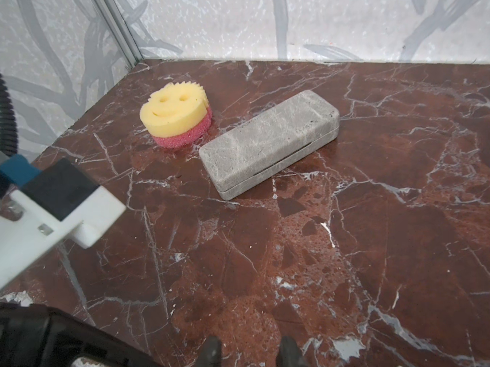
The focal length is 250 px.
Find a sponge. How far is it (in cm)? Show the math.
Position in the image: (177, 112)
Opposite edges: (149, 132), (206, 96)
Size in the image = sqrt((206 - 149)**2 + (132 - 96)**2) = 67 px
Actual size ~ 9.3 cm
Distance = focal length * actual size / size in the image = 250 * 9.3 / 67 = 34.7 cm
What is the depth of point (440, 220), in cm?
22.0
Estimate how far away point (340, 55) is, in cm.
42.1
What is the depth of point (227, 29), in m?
0.48
